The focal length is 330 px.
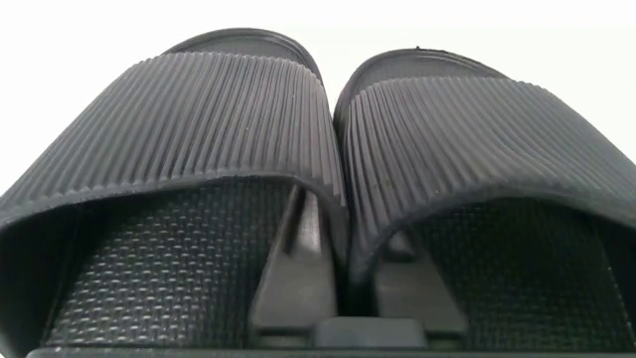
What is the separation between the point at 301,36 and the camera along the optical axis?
17.6cm

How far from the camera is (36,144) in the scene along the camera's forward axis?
0.759ft

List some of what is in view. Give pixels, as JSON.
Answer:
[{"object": "black slippers", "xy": [200, 129]}]
